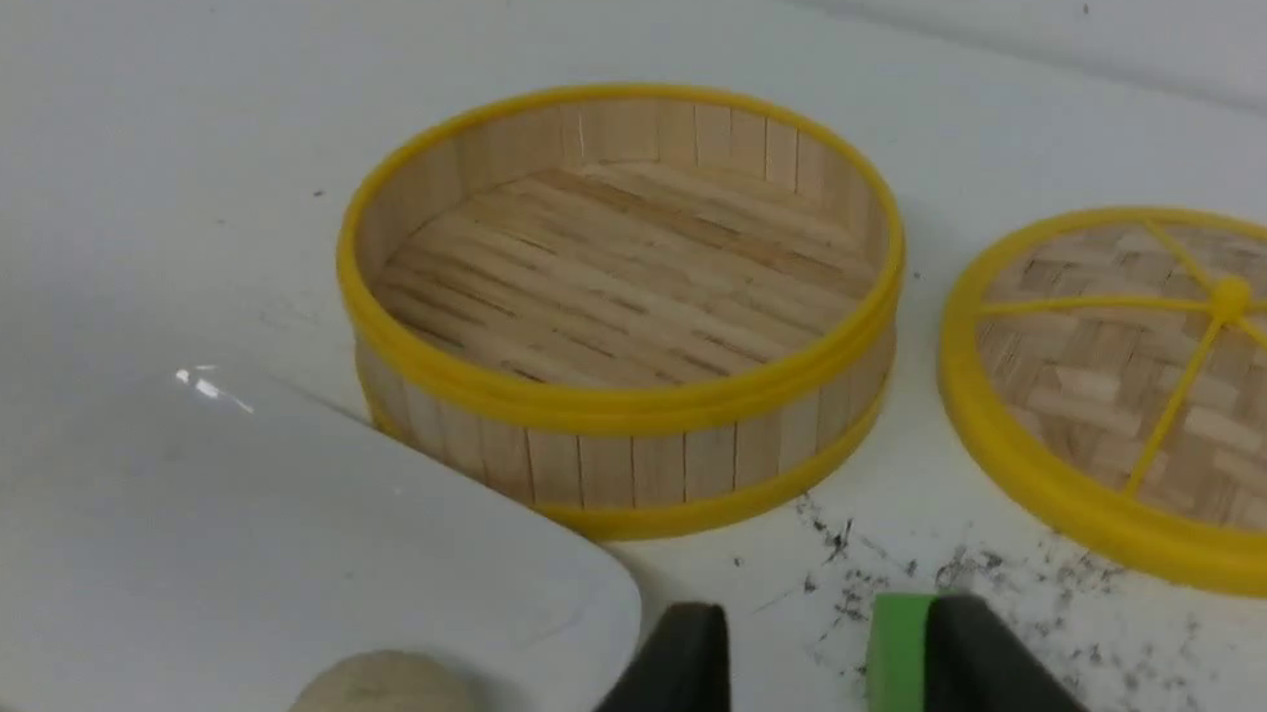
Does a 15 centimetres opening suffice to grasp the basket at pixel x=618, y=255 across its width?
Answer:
Nope.
